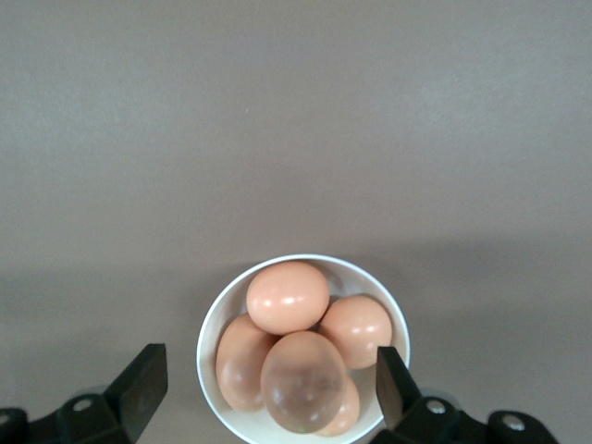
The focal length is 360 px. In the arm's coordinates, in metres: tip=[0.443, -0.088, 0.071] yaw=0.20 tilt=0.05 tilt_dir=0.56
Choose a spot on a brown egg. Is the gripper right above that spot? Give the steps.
Brown egg: pixel (245, 346)
Going straight down, the gripper lands at: (274, 336)
Gap right in the image ≈ -0.016 m
Gap up in the image ≈ -0.009 m
Image right, in the arm's axes = (cos(yaw), sin(yaw)) = (cos(0.20), sin(0.20)) = (0.980, 0.199)
Image up, in the arm's axes = (-sin(yaw), cos(yaw)) = (-0.199, 0.980)
Move = gap right × image right + gap up × image up = -0.016 × (0.980, 0.199) + (-0.009) × (-0.199, 0.980) = (-0.014, -0.012) m
Target = tip + move = (0.443, -0.088) + (-0.014, -0.012) = (0.429, -0.100) m
Distance to move = √((-0.014)² + (-0.012)²) = 0.018 m
Lined up (within 0.02 m)? 0.018 < 0.02, so yes
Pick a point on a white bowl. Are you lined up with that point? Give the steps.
White bowl: pixel (255, 427)
Going straight down, the gripper lands at: (274, 336)
Gap right in the image ≈ -0.012 m
Gap up in the image ≈ -0.059 m
Image right, in the arm's axes = (cos(yaw), sin(yaw)) = (cos(0.20), sin(0.20)) = (0.980, 0.199)
Image up, in the arm's axes = (-sin(yaw), cos(yaw)) = (-0.199, 0.980)
Move = gap right × image right + gap up × image up = -0.012 × (0.980, 0.199) + (-0.059) × (-0.199, 0.980) = (0.000, -0.060) m
Target = tip + move = (0.443, -0.088) + (0.000, -0.060) = (0.443, -0.148) m
Distance to move = √(0.000² + (-0.060)²) = 0.060 m
Lined up (within 0.02 m)? 0.060 ≥ 0.02, so no
